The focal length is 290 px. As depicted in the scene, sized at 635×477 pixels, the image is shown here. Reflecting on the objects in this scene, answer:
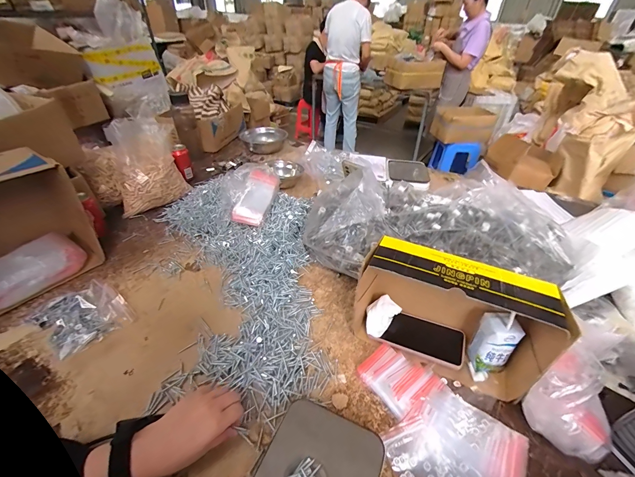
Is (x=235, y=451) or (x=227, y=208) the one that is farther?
(x=227, y=208)

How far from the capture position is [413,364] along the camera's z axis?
19.32 inches

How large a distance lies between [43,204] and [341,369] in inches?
26.31

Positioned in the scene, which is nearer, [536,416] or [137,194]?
[536,416]

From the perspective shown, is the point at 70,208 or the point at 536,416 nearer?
the point at 536,416

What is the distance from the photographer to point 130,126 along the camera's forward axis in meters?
0.86

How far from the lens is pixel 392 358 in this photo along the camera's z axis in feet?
1.62

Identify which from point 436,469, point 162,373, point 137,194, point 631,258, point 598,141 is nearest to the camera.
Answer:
point 436,469

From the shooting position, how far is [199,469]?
0.38m

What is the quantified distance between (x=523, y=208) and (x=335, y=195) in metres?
0.42

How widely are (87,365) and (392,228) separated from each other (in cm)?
61.0

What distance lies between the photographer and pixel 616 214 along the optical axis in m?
0.64

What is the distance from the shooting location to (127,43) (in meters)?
1.20

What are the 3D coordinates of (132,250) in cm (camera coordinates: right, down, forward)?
(-46.3, 3.1, 72.8)

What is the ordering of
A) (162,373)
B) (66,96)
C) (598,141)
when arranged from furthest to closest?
(598,141) → (66,96) → (162,373)

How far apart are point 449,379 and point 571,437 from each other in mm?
158

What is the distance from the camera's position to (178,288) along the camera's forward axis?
24.96 inches

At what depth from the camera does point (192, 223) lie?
777 mm

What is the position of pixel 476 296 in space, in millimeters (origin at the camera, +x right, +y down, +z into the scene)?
(219, 79, 399)

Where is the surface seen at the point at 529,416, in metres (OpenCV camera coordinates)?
(0.300, 0.250, 0.409)

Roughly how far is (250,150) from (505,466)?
118.3cm

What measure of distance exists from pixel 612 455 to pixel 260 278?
61.9 cm

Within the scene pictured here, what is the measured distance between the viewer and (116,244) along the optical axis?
0.74m
